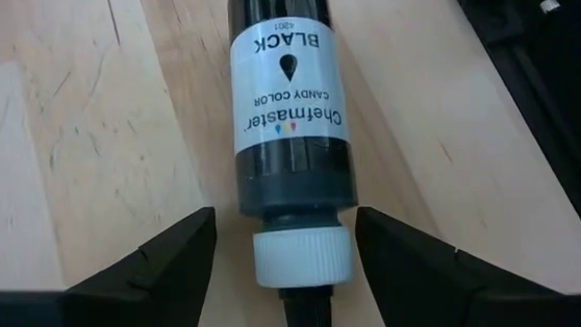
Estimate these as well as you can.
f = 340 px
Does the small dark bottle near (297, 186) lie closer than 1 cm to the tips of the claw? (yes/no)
no
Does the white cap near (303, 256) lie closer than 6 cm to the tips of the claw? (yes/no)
yes
